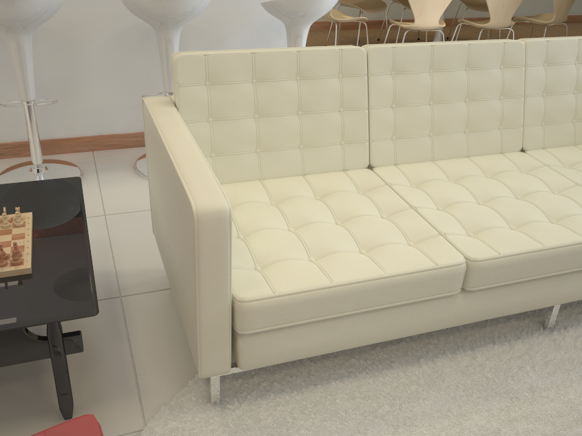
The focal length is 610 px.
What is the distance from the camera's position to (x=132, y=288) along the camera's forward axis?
8.17ft

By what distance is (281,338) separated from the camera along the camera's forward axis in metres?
1.86

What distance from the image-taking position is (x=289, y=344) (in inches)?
74.0

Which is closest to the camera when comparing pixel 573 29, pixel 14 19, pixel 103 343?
pixel 103 343

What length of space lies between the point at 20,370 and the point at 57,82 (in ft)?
6.35

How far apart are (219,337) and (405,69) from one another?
1.40m

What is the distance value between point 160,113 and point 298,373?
1.04m

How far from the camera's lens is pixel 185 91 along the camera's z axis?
2.23 metres

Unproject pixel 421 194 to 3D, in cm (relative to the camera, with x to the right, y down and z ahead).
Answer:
(51, -9, 238)

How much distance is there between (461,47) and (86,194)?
6.53ft

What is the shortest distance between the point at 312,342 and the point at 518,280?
0.75 meters

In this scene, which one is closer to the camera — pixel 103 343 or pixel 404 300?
pixel 404 300

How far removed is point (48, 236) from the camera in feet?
6.61

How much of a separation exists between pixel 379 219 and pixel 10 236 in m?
1.25

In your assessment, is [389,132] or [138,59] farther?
[138,59]

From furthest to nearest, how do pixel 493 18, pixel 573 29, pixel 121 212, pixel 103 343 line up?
pixel 573 29 > pixel 493 18 > pixel 121 212 > pixel 103 343

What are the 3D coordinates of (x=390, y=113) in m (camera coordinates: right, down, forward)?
(0.42, -0.44, 2.55)

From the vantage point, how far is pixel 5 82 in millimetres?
3344

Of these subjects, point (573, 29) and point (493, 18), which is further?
point (573, 29)

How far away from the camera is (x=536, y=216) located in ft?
7.49

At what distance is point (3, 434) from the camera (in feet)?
5.97

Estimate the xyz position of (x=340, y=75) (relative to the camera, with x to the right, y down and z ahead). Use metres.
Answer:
(0.20, -0.57, 2.44)

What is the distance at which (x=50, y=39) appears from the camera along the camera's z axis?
3.32m
